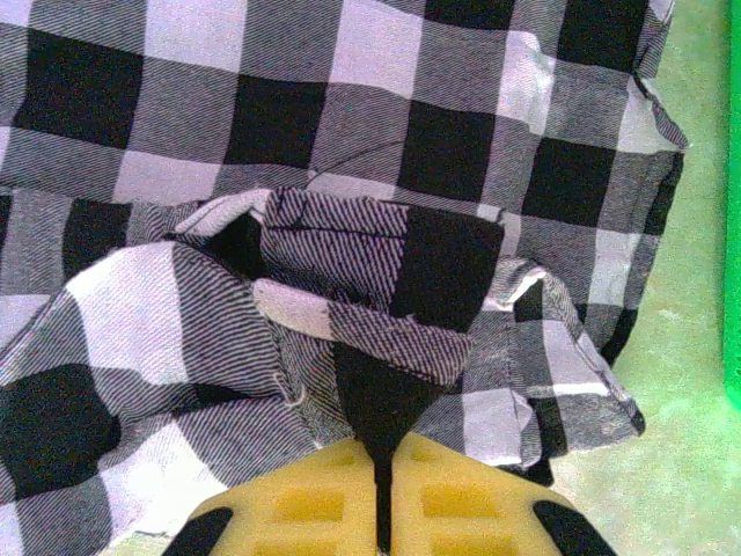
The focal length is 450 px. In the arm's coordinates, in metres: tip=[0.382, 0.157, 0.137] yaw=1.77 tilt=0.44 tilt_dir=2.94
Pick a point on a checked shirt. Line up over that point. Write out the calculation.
Checked shirt: pixel (382, 266)
Where the gripper would land: (334, 351)
Error right in the picture: about -0.001 m
Error up in the picture: about 0.039 m
Picture right, in the arm's axes = (cos(yaw), sin(yaw)) = (cos(1.77), sin(1.77)) = (-0.198, 0.980)
Picture up, in the arm's axes = (-sin(yaw), cos(yaw)) = (-0.980, -0.198)
Move = error right * picture right + error up * picture up = -0.001 * (-0.198, 0.980) + 0.039 * (-0.980, -0.198) = (-0.038, -0.009) m
Target = tip + move = (0.382, 0.157) + (-0.038, -0.009) = (0.344, 0.148) m
Distance to move = sqrt((-0.038)^2 + (-0.009)^2) = 0.039 m
Lined up before the move (within 0.02 m)? 0.039 >= 0.02, so no
